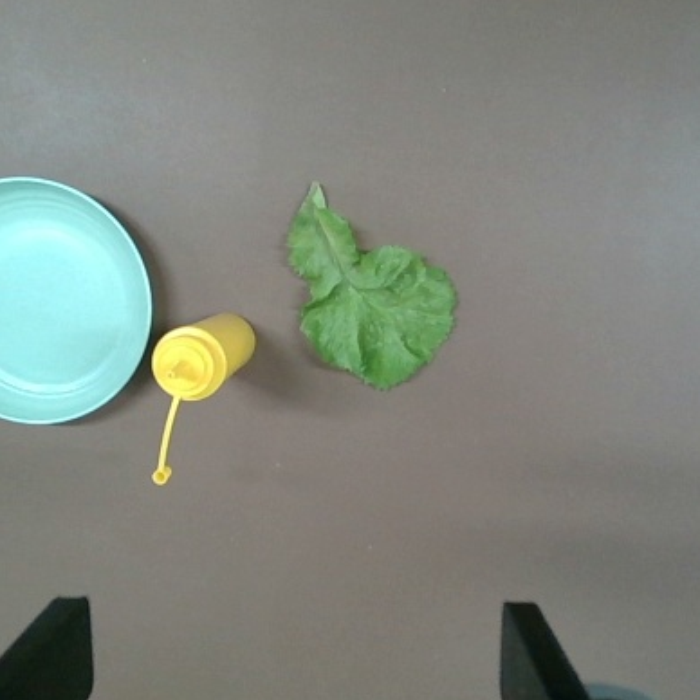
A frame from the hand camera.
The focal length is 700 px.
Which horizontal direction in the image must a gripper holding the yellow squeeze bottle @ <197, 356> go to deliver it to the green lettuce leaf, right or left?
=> right
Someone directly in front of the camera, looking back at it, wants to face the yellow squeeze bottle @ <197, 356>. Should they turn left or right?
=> right
